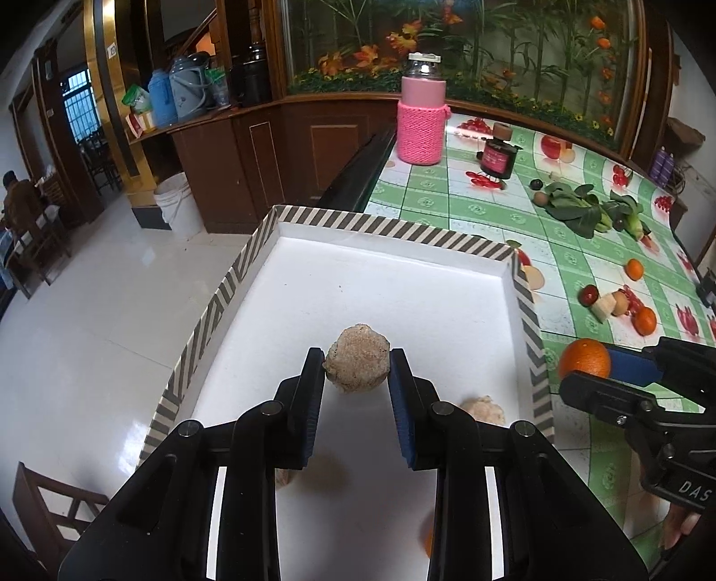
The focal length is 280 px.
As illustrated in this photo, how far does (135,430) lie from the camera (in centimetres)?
75.8

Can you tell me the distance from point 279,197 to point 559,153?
1.345 metres

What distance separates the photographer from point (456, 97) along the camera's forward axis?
0.946 m

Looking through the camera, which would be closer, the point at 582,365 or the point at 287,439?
the point at 287,439

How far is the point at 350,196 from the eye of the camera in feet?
1.061

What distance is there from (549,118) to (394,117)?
760 mm

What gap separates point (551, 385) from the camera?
167mm

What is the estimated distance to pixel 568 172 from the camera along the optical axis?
0.417 metres

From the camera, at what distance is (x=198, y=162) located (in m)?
1.156

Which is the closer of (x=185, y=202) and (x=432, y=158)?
(x=432, y=158)

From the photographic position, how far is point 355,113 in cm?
104.3

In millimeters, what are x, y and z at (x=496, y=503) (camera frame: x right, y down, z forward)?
(85, 126, 112)

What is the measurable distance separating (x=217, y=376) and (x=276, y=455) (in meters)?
0.120

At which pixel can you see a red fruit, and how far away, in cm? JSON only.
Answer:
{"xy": [589, 294], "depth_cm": 20.7}

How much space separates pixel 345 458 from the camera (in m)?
0.139

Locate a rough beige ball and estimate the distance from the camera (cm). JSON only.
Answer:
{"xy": [357, 364], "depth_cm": 11.0}

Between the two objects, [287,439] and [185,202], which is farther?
[185,202]

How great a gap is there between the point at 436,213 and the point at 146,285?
1638 mm

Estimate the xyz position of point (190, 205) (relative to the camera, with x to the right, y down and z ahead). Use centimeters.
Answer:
(-99.5, -52.4, 140.6)
